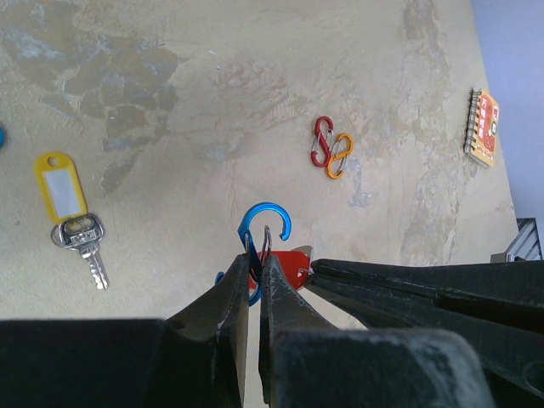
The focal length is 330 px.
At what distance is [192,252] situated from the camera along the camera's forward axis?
263 mm

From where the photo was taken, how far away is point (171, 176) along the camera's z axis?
0.829 feet

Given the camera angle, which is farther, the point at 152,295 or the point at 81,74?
the point at 152,295

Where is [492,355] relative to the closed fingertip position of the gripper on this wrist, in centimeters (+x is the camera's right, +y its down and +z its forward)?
(7.2, 1.9, -5.2)

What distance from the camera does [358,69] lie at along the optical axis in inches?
14.32

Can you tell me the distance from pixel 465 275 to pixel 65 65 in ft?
0.83

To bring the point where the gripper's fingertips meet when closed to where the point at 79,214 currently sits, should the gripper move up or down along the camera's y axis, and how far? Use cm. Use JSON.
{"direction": "up", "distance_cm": 2.0}

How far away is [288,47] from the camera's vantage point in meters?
0.31

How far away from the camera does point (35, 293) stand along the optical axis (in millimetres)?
206

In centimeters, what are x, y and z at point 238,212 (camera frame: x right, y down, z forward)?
(-3.3, 0.4, 28.5)

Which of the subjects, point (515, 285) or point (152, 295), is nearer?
point (515, 285)

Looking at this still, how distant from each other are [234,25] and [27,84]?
16.2 cm

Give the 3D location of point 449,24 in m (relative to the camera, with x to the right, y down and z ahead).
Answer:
(0.246, -0.260, 0.464)

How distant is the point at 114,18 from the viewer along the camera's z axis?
22.9cm

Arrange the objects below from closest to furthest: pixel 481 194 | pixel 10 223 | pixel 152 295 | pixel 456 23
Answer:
pixel 10 223 < pixel 152 295 < pixel 456 23 < pixel 481 194

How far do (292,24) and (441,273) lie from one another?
0.28 m

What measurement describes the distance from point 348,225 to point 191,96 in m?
0.21

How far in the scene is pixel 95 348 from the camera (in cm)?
3.0

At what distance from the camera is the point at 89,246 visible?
0.22 metres

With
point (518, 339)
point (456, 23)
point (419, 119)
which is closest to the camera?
point (518, 339)

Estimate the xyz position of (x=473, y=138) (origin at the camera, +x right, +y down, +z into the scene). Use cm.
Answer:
(29.3, -10.1, 48.6)

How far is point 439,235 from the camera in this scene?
1.500 feet

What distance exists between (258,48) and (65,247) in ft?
0.73

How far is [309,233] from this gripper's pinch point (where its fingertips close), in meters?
0.19

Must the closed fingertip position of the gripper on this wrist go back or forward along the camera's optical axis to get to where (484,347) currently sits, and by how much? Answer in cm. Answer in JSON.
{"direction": "back", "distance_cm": 5.0}

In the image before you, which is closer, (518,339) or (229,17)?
(518,339)

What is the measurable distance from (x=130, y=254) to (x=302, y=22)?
264 mm
